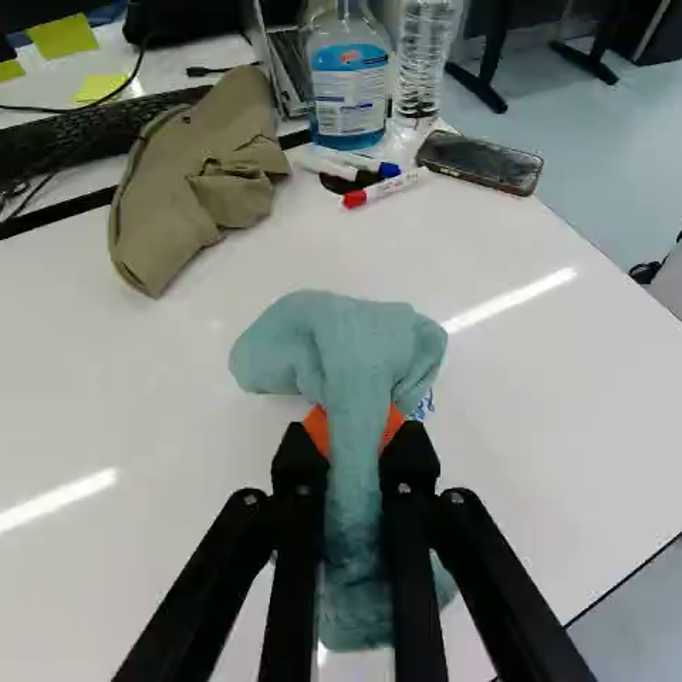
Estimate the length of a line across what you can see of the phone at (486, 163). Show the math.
True size ≈ 15.8 cm
Edges: (422, 145), (537, 178)
Size in pixels = sqrt((537 - 422)^2 + (178 - 145)^2) = 120 px
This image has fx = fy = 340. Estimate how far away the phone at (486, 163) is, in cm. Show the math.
Depth = focal length * true size / size in pixels = 340 * 15.8 / 120 = 44.8 cm
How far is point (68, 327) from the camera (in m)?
0.345
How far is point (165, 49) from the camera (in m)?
0.628
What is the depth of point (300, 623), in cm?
8.6
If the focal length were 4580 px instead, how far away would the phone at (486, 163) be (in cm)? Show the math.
Depth = focal length * true size / size in pixels = 4580 * 15.8 / 120 = 603.0 cm
